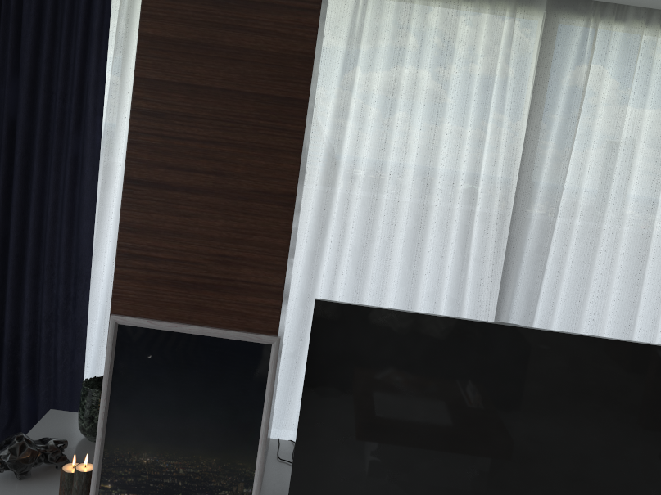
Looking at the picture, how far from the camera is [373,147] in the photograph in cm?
354

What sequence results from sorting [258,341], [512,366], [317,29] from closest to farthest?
1. [317,29]
2. [258,341]
3. [512,366]

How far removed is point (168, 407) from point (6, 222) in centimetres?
185

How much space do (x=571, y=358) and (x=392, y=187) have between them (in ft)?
4.90

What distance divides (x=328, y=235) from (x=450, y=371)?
145 centimetres

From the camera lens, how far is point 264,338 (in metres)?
2.13

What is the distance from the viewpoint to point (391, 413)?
2343mm

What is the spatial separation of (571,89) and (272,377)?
2.18 m

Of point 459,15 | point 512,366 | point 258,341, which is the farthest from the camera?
point 459,15

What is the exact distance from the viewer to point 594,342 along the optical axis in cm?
230

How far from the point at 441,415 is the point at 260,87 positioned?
3.86ft

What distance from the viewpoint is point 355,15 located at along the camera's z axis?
3376mm

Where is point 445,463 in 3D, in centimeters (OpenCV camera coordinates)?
(37, 69, 238)

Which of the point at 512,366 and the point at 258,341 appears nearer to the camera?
the point at 258,341

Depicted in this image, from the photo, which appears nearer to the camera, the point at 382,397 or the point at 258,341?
the point at 258,341

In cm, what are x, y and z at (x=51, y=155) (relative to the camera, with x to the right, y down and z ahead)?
(-136, -45, 349)

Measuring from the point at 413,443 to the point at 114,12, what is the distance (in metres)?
2.45

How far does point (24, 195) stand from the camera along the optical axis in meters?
3.50

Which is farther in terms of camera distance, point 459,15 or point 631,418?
point 459,15

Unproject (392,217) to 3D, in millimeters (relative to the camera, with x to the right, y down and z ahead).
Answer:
(308, -151, 3588)

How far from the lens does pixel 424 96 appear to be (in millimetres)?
3536

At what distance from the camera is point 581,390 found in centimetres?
233

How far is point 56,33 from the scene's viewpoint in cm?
337
